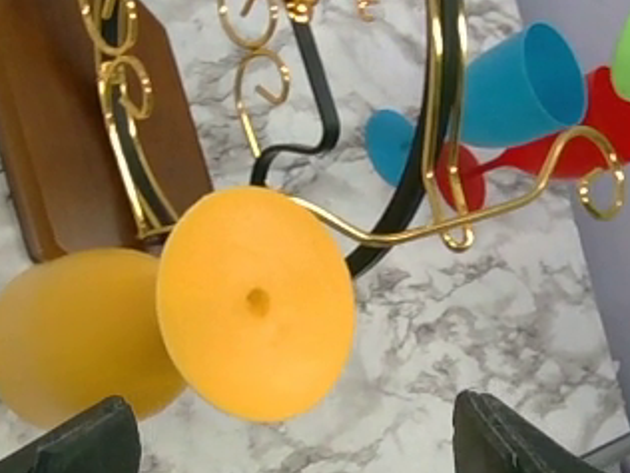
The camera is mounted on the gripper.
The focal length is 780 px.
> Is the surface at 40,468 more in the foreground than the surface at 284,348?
yep
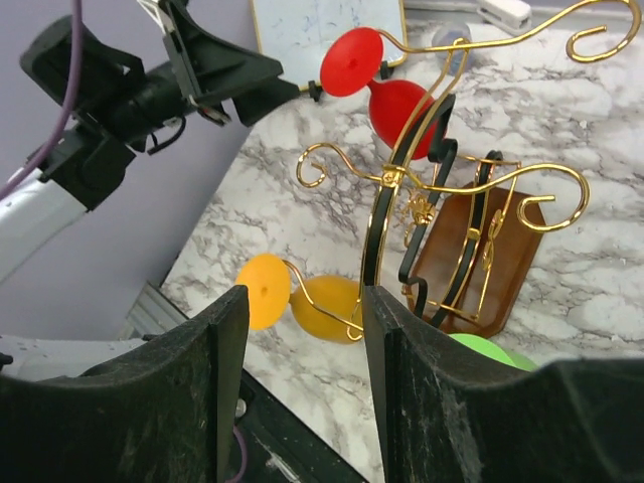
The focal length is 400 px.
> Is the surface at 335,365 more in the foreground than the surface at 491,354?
nope
